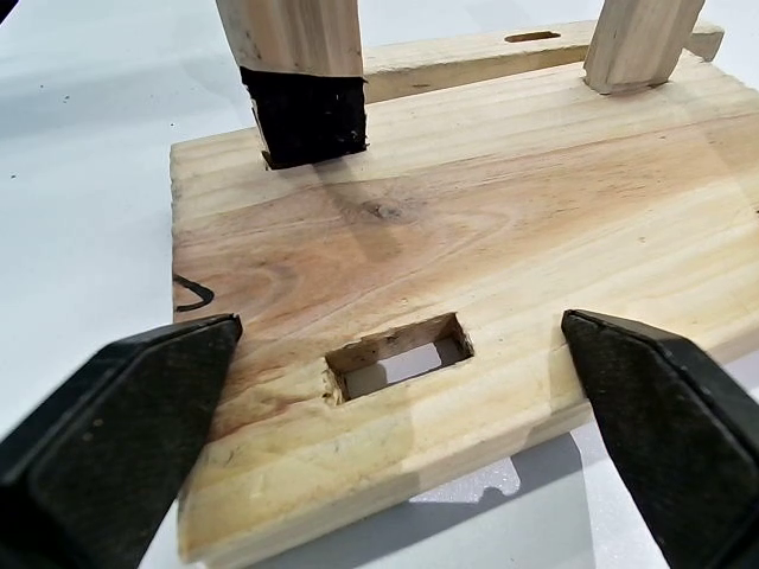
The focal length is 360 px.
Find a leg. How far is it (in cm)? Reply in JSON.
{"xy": [297, 48], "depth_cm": 11.8}
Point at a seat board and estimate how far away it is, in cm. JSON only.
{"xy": [473, 237], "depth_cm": 11.4}
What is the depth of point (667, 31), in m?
0.146
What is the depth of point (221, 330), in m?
0.086
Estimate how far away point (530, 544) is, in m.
0.092
